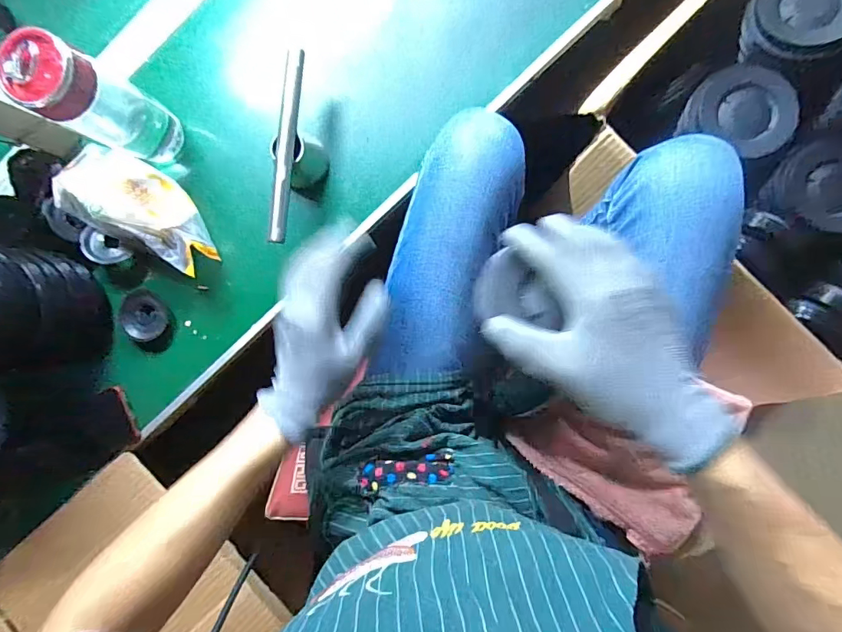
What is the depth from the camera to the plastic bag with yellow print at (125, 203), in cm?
52.6
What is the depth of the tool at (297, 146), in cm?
49.8
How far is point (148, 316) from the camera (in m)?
0.545
